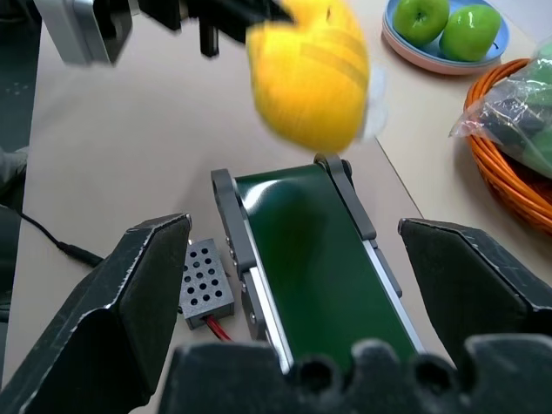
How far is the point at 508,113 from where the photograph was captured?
13.04 inches

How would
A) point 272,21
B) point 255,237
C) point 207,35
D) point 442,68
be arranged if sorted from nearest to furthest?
point 272,21 < point 207,35 < point 255,237 < point 442,68

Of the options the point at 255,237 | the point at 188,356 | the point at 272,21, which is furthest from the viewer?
the point at 255,237

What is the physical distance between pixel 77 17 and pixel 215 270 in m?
0.186

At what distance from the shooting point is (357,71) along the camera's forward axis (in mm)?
177

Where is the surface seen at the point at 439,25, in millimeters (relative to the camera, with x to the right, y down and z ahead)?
(219, -244, 461)

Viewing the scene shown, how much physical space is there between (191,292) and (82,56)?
174 millimetres

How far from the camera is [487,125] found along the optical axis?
1.110 ft

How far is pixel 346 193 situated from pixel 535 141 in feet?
0.641

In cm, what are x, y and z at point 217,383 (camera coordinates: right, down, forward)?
(-0.8, 2.4, 4.6)

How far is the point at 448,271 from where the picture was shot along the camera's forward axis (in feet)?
0.262

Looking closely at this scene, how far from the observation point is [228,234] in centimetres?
25.9

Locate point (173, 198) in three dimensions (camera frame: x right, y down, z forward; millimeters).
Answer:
(-98, -8, 327)

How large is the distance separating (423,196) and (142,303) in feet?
1.173

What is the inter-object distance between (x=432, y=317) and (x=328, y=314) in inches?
5.80

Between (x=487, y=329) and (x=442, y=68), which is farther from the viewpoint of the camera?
(x=442, y=68)

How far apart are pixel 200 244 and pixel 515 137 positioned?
31.0 cm

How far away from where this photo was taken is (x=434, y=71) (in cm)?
47.5

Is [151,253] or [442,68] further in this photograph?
[442,68]

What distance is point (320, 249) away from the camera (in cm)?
25.6

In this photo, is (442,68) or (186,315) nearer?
(186,315)

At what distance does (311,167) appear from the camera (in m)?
0.300

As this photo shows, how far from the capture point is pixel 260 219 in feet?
0.869
